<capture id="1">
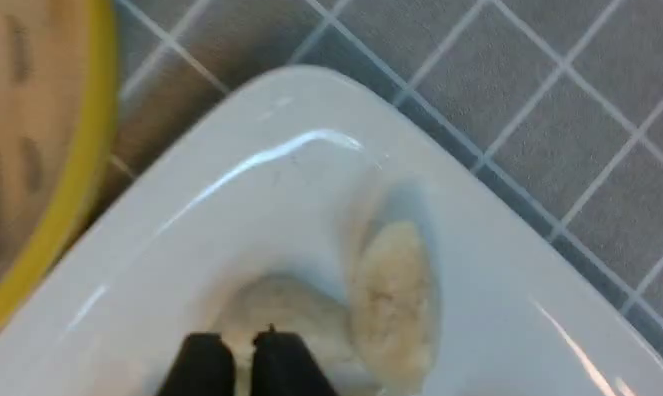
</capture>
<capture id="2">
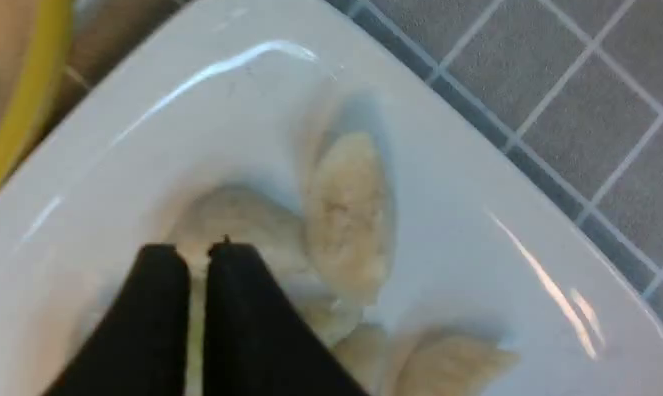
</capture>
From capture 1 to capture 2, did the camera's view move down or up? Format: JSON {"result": "down"}
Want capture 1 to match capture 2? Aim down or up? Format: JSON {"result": "down"}
